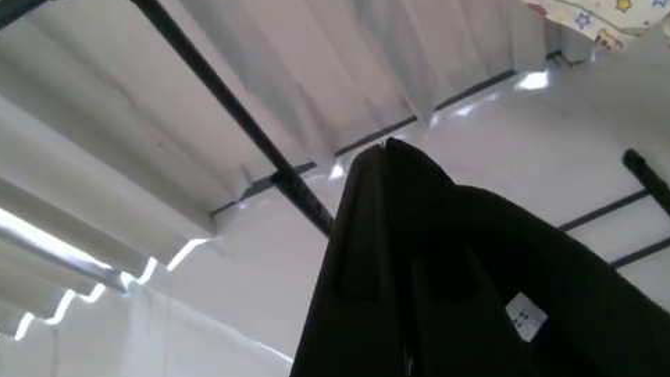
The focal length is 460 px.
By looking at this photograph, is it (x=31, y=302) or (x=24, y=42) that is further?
(x=31, y=302)

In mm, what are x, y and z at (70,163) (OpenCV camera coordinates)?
(-779, -75, 1344)

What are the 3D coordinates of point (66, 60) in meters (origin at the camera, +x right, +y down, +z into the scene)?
(-0.715, -0.342, 1.203)

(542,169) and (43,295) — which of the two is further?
(43,295)

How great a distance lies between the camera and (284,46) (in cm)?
135.4

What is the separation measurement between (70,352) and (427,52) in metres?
1.710

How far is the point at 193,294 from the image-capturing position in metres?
1.640

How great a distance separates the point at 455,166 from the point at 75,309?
62.40 inches

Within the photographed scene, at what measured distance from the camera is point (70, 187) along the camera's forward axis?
1.414 metres

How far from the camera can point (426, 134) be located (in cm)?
157.8

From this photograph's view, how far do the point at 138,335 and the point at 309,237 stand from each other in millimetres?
720

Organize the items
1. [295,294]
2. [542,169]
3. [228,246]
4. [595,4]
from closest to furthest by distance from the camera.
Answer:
[595,4] < [542,169] < [295,294] < [228,246]

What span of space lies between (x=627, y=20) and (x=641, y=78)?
805 mm

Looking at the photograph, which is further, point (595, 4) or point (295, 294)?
point (295, 294)

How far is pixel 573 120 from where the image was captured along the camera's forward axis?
1.361m

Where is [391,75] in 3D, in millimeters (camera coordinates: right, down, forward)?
(183, -364, 1440)

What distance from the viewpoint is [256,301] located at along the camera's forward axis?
1.515 m

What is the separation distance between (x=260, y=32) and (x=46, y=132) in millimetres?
643

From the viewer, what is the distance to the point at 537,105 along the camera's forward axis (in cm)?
144.6

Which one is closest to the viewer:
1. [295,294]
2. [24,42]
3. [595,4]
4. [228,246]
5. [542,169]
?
[595,4]

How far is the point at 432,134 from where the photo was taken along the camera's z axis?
1.568 meters

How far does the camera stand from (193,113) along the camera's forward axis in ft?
4.803

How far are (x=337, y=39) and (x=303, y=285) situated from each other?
0.782 metres
